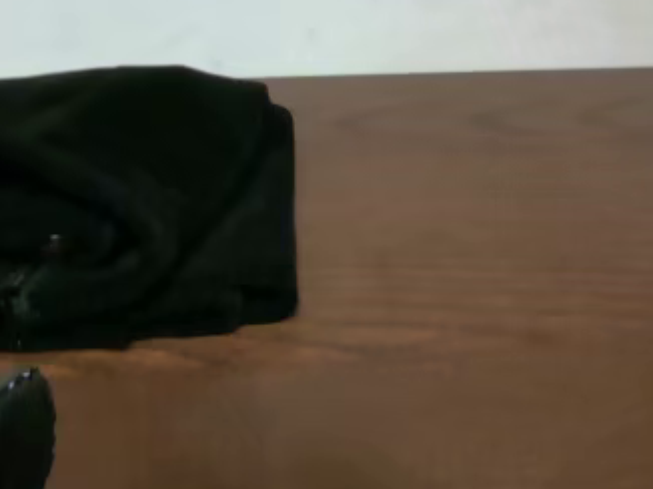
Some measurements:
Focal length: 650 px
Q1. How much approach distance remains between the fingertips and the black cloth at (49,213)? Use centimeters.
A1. About 21.7 centimeters.

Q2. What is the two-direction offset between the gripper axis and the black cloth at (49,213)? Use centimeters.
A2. It's 15.5 centimeters to the left and 9.7 centimeters down in the gripper's frame.

